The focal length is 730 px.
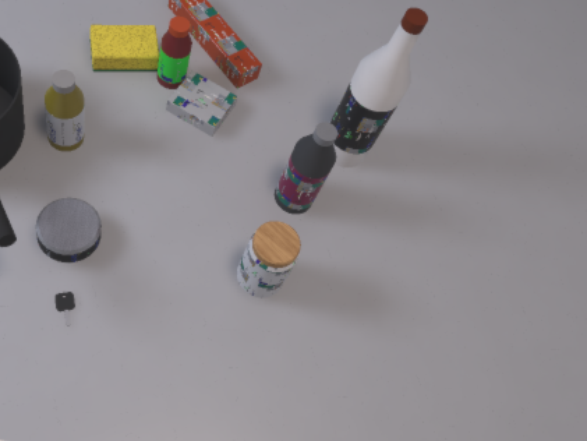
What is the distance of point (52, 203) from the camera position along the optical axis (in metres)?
0.961

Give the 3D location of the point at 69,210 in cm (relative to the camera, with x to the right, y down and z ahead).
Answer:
(-30.2, -1.4, 96.1)

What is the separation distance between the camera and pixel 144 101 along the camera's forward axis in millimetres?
1115

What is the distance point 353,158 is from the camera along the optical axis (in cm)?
112.8

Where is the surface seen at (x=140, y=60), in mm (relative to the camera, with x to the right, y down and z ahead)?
(-240, -249, 1114)

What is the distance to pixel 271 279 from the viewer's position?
95.1 centimetres

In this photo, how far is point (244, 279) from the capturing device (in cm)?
98.3

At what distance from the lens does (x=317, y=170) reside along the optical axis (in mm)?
982

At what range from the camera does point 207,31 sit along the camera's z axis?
116.1 cm

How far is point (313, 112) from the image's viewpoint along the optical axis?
1.186 metres

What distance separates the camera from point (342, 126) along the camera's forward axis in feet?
3.536
